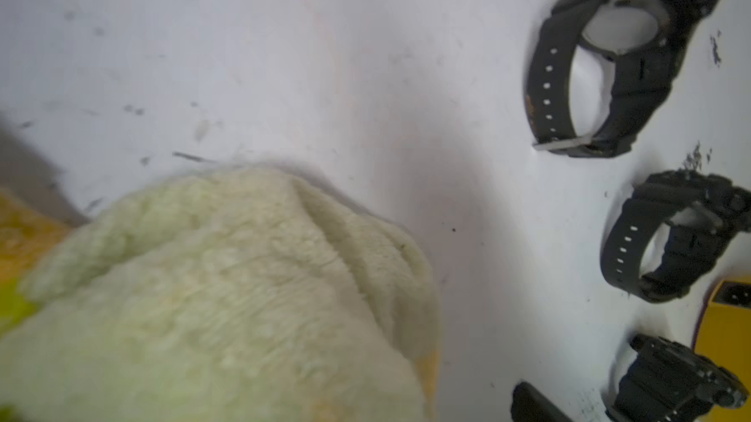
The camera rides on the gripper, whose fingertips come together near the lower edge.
**Question:** Along the approach direction, how far must the gripper still advance to reach the black watch seen at (x=632, y=23)?
**Answer:** 3.9 in

**Question:** As seen by the hand camera, should the hand move up or down to line up on the black watch seen at (x=632, y=23)?
**Answer:** up

**Question:** How far should you strafe to line up with the black watch seen at (x=632, y=23)?
**Answer:** right by 4.8 in

